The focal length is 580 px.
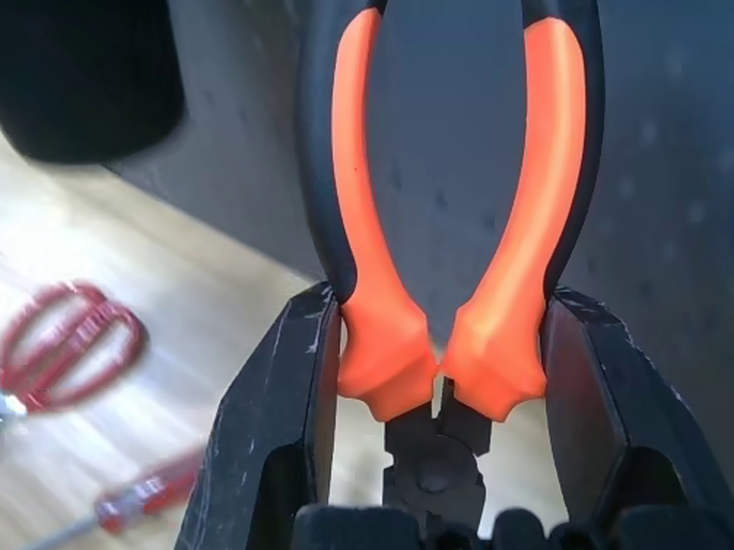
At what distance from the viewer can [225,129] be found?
344 mm

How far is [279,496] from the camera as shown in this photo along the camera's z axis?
3.28 inches

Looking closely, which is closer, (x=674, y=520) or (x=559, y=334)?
(x=674, y=520)

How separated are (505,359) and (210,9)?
0.772 ft

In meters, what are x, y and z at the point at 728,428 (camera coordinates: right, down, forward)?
(0.174, 0.074, 0.269)

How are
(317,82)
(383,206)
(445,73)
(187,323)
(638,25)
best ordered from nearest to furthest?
(317,82), (638,25), (445,73), (383,206), (187,323)

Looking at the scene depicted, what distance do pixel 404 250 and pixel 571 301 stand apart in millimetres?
212

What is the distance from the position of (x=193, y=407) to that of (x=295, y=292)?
0.105 m

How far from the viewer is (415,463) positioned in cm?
12.8

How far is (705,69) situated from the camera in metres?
0.163

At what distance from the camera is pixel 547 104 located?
110 millimetres

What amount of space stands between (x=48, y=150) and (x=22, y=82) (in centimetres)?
2.6

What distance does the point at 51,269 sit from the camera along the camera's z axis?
0.450m

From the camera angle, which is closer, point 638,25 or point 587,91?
point 587,91

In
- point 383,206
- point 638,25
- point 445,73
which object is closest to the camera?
point 638,25

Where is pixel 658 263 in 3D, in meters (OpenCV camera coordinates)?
(0.116, -0.005, 0.223)

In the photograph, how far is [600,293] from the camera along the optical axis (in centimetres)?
25.5

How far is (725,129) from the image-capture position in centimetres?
17.1

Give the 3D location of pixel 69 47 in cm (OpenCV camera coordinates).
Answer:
(-8.8, -6.7, 17.2)

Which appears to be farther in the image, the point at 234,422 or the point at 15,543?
the point at 15,543

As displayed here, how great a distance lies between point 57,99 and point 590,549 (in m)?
0.192

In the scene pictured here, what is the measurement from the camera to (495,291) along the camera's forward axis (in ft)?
0.374

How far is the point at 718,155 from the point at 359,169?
13.4 cm
